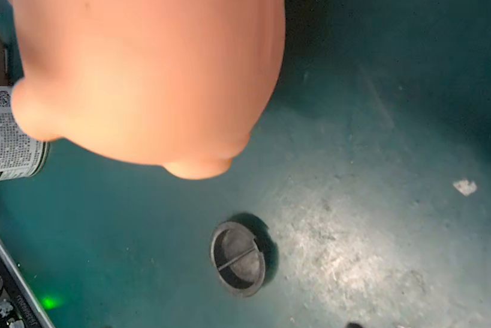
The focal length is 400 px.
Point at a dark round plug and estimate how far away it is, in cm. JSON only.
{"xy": [242, 255], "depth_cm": 20.7}
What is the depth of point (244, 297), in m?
0.205
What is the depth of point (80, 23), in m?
0.116
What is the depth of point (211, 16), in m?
0.116
